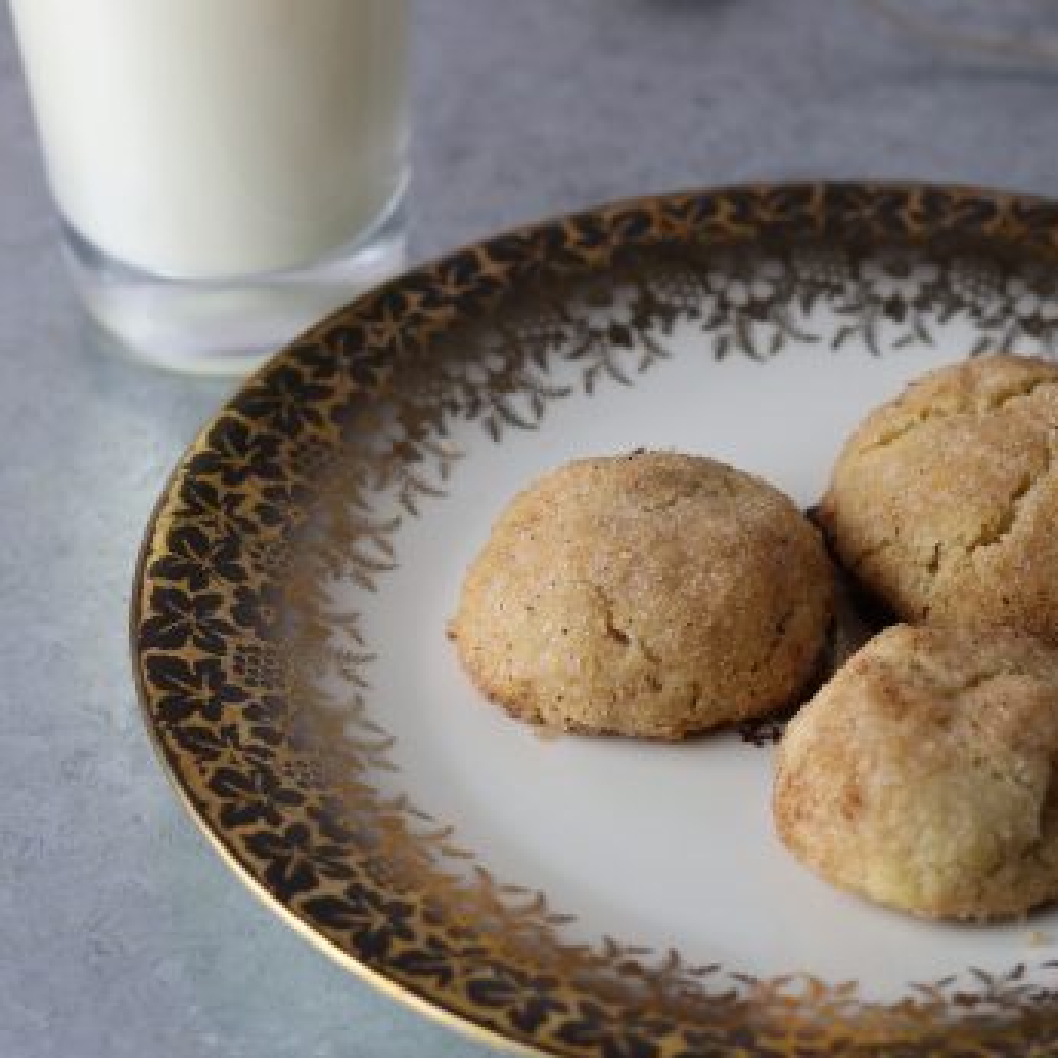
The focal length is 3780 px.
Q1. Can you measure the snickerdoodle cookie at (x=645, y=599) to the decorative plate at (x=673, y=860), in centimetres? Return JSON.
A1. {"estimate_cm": 3.6}

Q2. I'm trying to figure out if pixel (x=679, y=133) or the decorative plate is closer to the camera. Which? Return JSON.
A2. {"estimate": "decorative plate"}

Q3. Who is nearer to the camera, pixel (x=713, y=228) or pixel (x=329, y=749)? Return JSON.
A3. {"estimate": "pixel (x=329, y=749)"}

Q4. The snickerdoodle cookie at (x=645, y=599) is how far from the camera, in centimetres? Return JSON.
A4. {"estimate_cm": 49.6}

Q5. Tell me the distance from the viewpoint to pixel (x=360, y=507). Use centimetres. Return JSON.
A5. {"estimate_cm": 53.4}

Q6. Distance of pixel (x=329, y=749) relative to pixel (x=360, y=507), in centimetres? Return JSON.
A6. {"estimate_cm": 5.3}

